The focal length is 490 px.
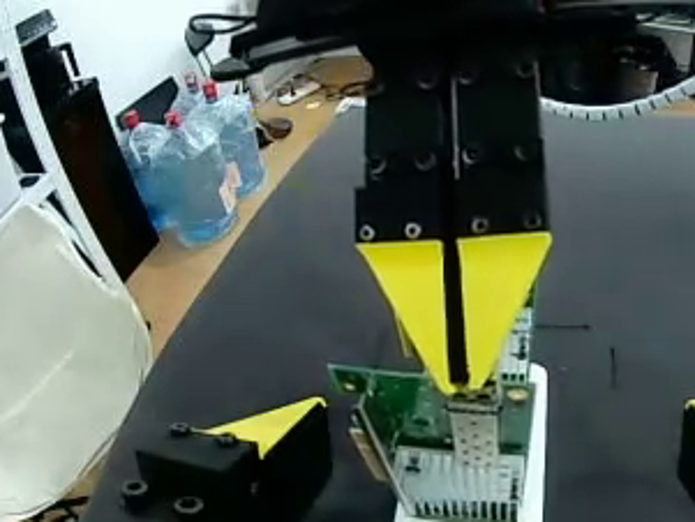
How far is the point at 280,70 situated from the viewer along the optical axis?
9.991ft

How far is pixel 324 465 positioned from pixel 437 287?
50 millimetres

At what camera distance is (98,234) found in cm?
168.5

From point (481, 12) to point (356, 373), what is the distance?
0.365ft

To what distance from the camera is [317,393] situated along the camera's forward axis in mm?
329

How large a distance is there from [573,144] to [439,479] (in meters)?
0.437

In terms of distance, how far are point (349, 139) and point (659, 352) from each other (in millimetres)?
437

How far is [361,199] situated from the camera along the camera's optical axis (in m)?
0.126

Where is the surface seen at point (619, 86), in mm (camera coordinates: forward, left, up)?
(1925, -1250, 838)

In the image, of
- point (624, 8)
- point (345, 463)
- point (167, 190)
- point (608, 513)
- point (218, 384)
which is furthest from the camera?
point (167, 190)

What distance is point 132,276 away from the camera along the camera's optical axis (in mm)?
1839

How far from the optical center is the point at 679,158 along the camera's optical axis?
43.2cm

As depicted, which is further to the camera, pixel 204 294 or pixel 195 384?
pixel 204 294

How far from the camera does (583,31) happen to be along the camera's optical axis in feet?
0.370

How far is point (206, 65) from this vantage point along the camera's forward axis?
7.810 ft

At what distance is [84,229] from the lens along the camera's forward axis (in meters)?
1.383

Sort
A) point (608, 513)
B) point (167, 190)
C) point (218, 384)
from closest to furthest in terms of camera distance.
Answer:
point (608, 513), point (218, 384), point (167, 190)

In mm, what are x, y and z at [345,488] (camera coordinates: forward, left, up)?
(272, 9, -135)

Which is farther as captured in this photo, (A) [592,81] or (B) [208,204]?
(A) [592,81]

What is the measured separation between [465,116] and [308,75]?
3.230 metres

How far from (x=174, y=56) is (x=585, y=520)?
2591 mm

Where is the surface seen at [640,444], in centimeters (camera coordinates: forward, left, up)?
(23.7, -16.6, -11.6)

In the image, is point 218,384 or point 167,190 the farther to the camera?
point 167,190
